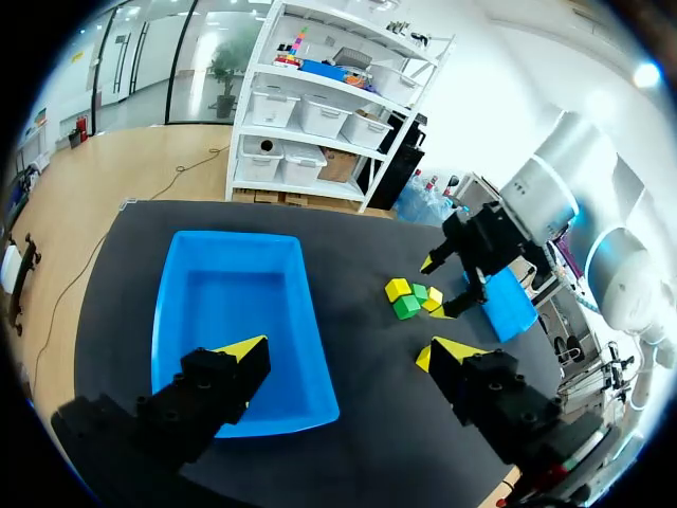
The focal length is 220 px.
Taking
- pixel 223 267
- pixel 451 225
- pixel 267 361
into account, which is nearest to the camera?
pixel 267 361

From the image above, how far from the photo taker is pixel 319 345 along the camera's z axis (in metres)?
0.215

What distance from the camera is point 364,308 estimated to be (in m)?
0.350

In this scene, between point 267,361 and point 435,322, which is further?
point 435,322

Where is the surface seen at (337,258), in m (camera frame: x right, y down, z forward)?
(-0.020, 0.000, 0.402)

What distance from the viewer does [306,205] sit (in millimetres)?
1655

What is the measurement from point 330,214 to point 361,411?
0.385 metres

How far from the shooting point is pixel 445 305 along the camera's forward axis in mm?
314

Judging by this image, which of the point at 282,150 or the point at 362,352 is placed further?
the point at 282,150

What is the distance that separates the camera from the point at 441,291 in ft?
1.513

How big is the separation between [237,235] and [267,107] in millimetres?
1204

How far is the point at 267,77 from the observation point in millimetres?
1160

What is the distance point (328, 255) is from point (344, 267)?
0.035m

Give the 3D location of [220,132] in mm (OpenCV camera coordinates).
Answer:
(-1467, -1441, 1939)

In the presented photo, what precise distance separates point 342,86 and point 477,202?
243.7 cm

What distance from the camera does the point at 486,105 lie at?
5.549 feet

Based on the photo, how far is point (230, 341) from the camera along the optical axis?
0.759 feet

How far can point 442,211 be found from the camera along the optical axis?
1736mm

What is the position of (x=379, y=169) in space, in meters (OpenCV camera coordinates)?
(0.240, -0.703, 1.654)

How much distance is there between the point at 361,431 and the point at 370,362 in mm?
102

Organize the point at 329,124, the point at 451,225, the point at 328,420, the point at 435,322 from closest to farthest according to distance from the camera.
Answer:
the point at 328,420
the point at 451,225
the point at 435,322
the point at 329,124

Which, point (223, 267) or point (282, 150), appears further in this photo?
point (282, 150)

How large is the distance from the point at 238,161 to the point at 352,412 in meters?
1.671
